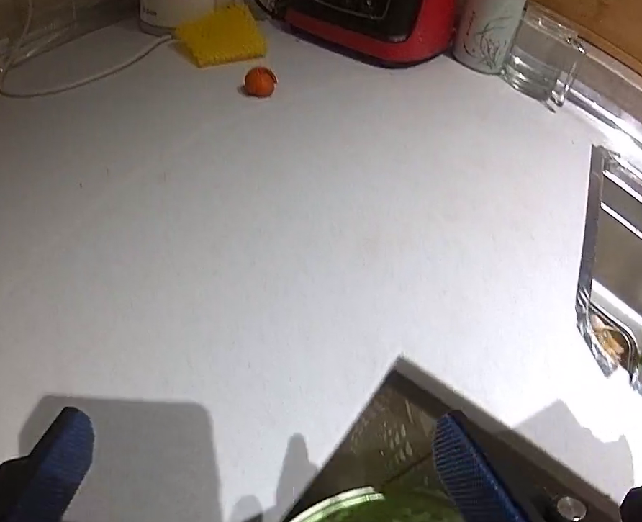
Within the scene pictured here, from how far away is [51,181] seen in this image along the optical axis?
30.7cm

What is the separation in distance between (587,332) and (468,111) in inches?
11.68

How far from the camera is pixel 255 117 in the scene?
39.9cm

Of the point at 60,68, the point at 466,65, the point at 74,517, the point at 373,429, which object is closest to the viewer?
the point at 74,517

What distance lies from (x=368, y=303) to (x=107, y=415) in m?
0.168

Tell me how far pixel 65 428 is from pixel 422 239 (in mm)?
280

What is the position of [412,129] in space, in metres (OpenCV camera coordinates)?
(0.094, -0.133, 0.428)

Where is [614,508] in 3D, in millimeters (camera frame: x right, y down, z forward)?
(204, 155, 213)

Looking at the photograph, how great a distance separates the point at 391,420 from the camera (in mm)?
229

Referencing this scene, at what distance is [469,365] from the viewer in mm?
260

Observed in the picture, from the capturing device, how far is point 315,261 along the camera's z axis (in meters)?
0.293

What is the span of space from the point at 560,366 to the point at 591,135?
43.8cm

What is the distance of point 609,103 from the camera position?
56.4 cm

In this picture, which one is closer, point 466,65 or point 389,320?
point 389,320

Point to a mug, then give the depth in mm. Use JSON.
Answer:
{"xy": [494, 19], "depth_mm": 515}

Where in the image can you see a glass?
[544, 54]

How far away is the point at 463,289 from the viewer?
0.984 ft

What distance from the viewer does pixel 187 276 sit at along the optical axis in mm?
267
